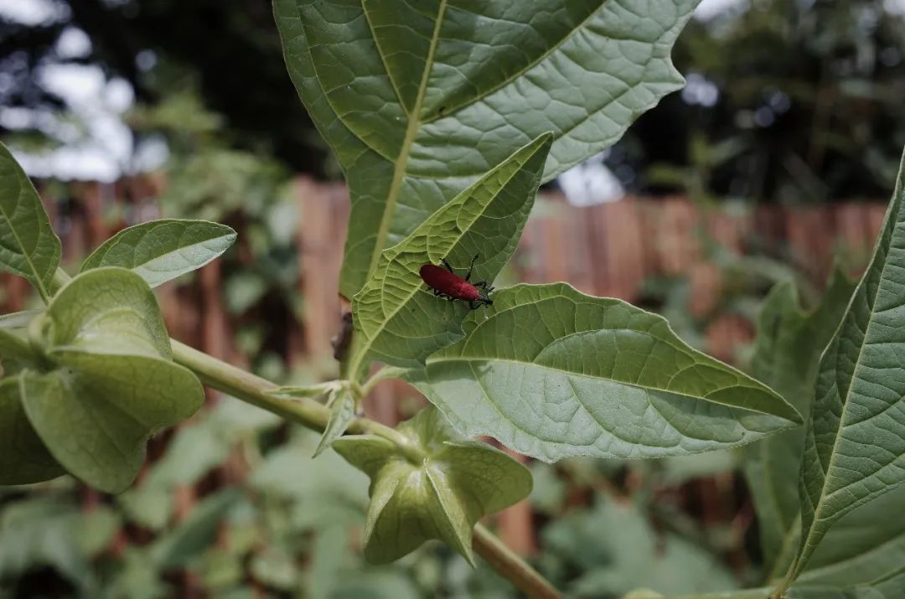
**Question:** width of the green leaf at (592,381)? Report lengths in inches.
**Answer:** about 0.9 in

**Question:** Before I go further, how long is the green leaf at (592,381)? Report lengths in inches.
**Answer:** about 2.0 in

